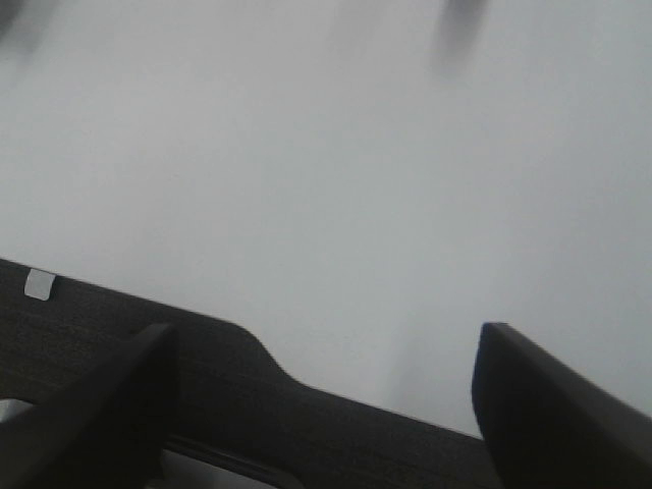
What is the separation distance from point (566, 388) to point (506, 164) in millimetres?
305

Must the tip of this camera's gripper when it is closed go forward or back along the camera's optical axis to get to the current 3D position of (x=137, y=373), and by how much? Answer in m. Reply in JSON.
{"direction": "back", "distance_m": 0.028}

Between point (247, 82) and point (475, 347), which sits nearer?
point (475, 347)

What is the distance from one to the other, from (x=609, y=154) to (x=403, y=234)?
158 mm

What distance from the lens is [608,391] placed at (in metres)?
0.317

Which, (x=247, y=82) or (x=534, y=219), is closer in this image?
(x=534, y=219)

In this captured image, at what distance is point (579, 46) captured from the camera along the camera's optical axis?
1.298 ft

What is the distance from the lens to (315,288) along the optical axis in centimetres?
35.1

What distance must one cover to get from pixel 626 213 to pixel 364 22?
24.3cm

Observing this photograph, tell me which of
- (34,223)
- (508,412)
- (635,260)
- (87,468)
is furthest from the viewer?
(34,223)

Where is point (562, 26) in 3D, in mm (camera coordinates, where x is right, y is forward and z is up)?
(184, 402, 157)

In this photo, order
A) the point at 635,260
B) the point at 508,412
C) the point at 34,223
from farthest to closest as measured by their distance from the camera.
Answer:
the point at 34,223
the point at 635,260
the point at 508,412

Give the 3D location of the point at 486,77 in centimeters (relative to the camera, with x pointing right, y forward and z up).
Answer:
(12.2, 39.3, 11.5)

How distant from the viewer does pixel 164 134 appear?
0.398 metres

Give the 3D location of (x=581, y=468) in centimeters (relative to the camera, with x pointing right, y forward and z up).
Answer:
(3.4, 6.8, -3.2)

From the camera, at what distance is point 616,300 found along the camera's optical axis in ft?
1.096

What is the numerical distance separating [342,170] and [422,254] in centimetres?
8.5

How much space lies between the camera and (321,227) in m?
0.365

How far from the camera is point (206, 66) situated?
0.414 m

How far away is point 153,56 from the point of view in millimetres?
421

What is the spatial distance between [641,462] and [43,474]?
7.6 cm

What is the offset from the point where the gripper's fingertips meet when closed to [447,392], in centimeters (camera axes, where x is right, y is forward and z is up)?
(7.6, 20.3, -7.2)

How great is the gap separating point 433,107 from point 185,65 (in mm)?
201

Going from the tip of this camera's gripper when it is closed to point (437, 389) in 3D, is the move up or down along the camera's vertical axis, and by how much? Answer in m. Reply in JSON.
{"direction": "down", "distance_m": 0.071}

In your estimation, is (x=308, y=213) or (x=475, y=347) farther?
(x=308, y=213)

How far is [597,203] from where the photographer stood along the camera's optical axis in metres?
0.356

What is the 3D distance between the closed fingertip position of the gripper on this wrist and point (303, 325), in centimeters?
22.6
